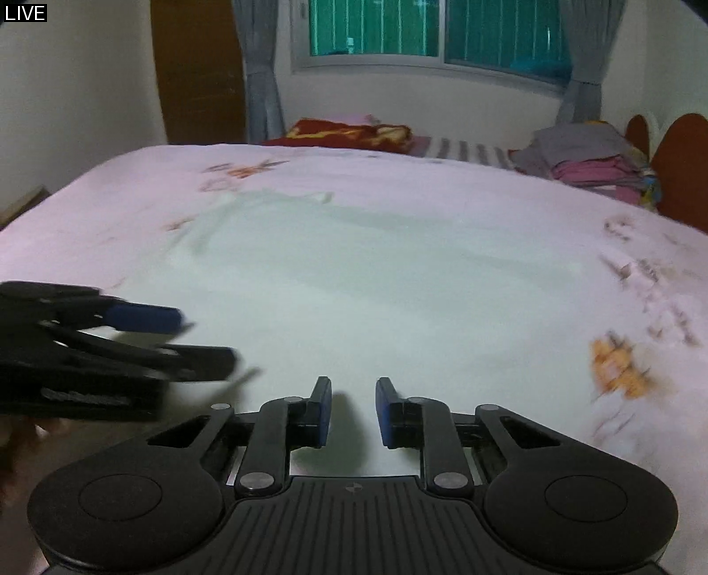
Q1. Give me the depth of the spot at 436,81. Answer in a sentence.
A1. The estimated depth of the spot at 436,81 from the camera is 145 centimetres.

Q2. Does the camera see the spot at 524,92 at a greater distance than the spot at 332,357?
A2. Yes.

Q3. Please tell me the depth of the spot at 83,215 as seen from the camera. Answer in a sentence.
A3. The z-distance from the camera to the spot at 83,215 is 39 centimetres.

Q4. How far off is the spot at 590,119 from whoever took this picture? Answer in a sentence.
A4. From the lens, the spot at 590,119 is about 121 centimetres away.

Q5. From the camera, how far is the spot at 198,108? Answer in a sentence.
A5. The spot at 198,108 is at a depth of 182 centimetres.

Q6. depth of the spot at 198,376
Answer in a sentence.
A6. Along the camera's viewing axis, the spot at 198,376 is 15 centimetres out.

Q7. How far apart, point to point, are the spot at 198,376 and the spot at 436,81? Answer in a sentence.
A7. The vector from the spot at 198,376 to the spot at 436,81 has a length of 188 centimetres.

